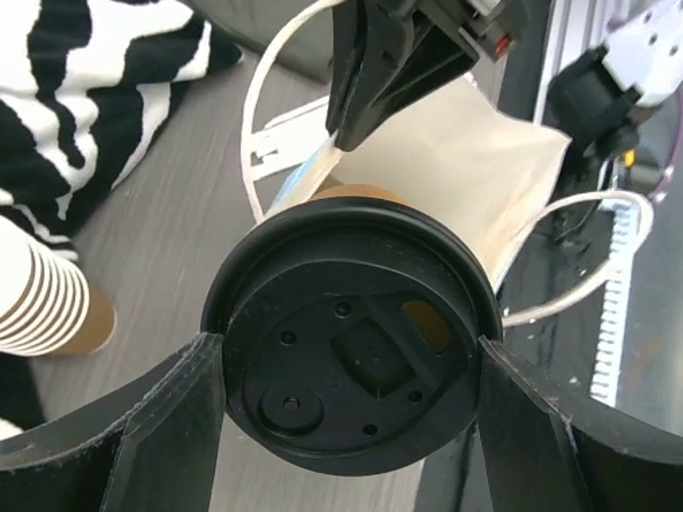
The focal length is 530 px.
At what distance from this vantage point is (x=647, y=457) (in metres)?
0.062

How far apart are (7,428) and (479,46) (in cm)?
49.3

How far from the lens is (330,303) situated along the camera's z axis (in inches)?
5.31

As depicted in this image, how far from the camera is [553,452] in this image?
0.281ft

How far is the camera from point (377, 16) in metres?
0.188

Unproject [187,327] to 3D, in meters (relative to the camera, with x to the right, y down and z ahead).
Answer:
(-0.155, 0.072, 0.535)

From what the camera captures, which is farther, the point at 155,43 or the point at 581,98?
the point at 155,43

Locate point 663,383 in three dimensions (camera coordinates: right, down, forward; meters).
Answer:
(0.319, 0.126, 0.501)

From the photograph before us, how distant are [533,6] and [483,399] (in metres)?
0.653

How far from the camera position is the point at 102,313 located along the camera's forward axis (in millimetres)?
501

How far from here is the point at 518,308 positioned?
1.742ft

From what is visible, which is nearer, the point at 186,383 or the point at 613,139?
the point at 186,383

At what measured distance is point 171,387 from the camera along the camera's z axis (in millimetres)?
103

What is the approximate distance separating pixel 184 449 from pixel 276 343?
0.128 feet

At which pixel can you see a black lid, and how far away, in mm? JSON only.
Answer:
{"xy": [351, 352], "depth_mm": 141}

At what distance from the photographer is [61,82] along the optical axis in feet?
1.565

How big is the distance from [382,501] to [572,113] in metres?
0.394

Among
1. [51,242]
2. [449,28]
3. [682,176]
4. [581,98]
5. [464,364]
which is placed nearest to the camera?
[464,364]
